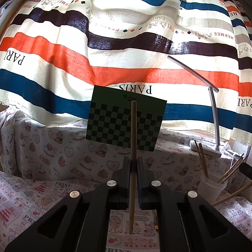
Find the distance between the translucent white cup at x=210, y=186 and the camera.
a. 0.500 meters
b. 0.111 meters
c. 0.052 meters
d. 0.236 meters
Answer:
d
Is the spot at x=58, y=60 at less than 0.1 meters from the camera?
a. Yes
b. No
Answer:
b
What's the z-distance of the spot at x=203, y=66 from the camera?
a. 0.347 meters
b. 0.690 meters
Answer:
a
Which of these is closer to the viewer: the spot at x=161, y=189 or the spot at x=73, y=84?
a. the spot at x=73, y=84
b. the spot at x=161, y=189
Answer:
b
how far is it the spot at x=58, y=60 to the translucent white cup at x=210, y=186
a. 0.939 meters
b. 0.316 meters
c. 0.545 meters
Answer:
c
